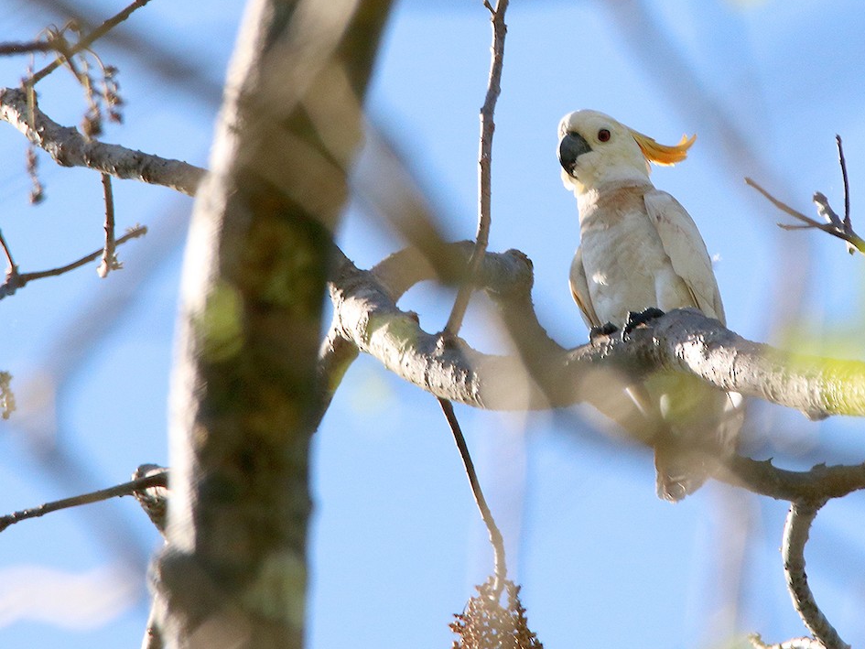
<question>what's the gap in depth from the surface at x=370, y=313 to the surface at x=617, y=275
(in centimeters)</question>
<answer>37 centimeters</answer>
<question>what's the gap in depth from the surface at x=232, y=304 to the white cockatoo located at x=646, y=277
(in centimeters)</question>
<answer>58 centimeters</answer>
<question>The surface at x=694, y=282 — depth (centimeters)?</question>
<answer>133 centimeters</answer>
